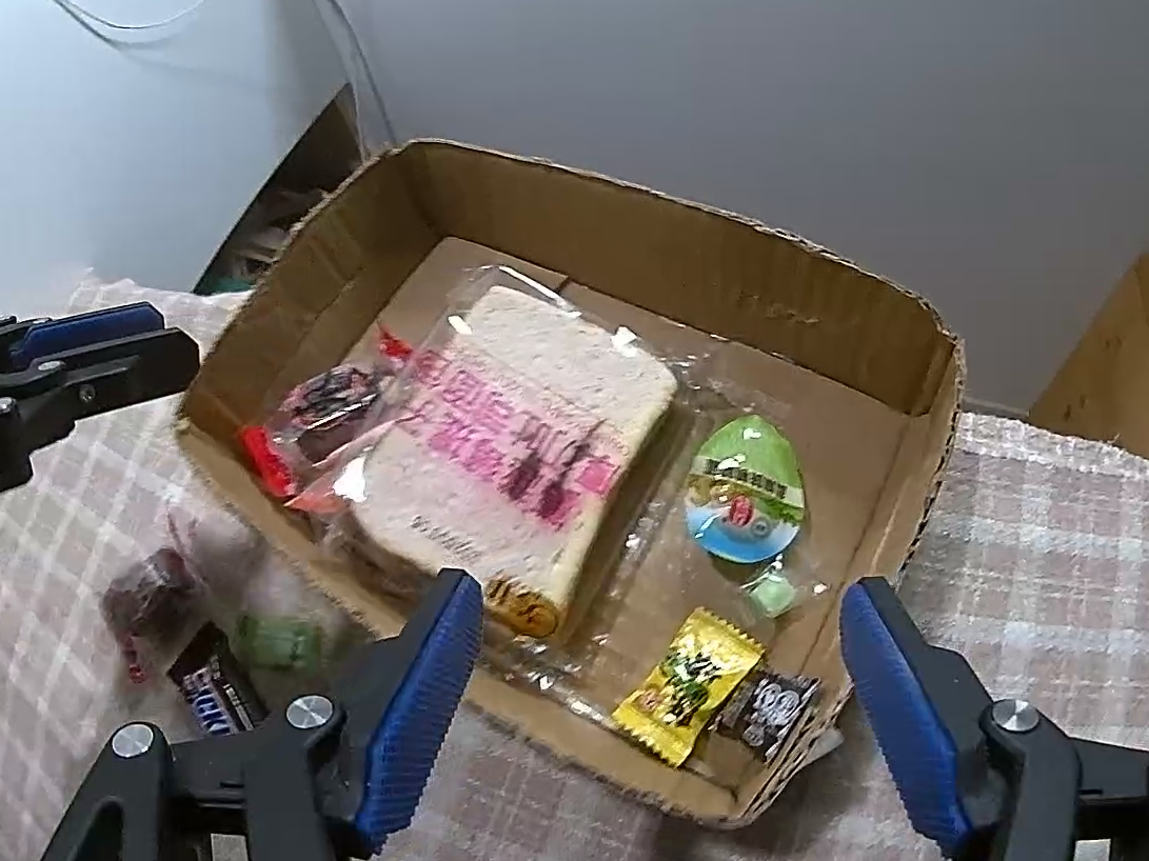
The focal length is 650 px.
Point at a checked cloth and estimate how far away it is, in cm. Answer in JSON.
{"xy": [1126, 572], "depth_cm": 20.3}
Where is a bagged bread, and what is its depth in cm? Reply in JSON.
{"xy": [515, 437], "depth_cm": 20.5}
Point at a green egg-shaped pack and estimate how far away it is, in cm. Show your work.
Pixel: (741, 488)
Opposite edges: (746, 415), (746, 568)
Size in pixels = 568 - 415 = 153 px
Physical size ≈ 5.2 cm
Distance from the camera = focal length × physical size / size in pixels = 650 × 5.2 / 153 = 22.1 cm
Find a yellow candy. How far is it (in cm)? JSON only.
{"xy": [691, 682], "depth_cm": 19.2}
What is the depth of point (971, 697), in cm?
7.8
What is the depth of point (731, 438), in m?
0.216
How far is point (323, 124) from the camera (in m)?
0.692
